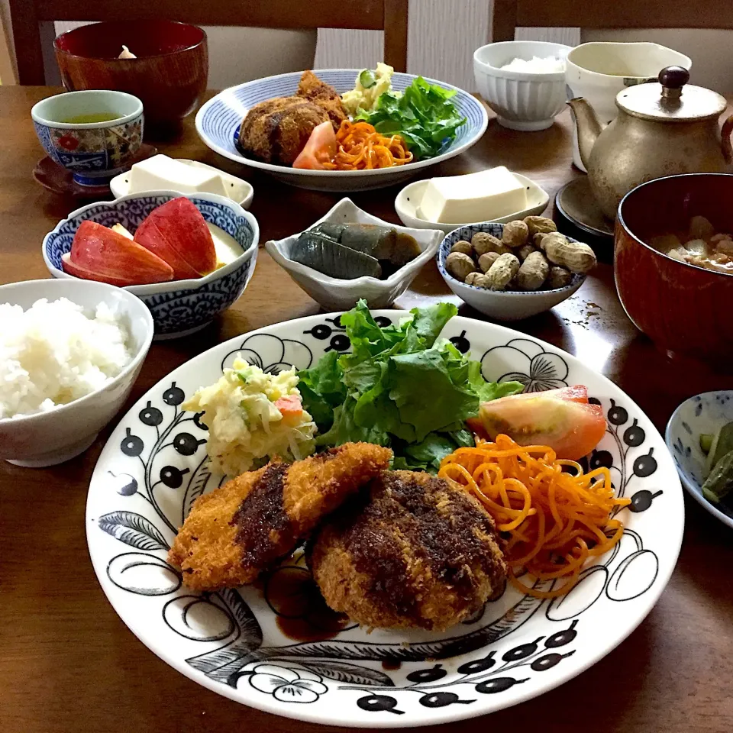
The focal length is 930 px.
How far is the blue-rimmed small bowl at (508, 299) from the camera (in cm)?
63.1
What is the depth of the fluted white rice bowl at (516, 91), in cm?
90.2
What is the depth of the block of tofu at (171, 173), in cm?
74.8
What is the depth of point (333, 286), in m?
0.631
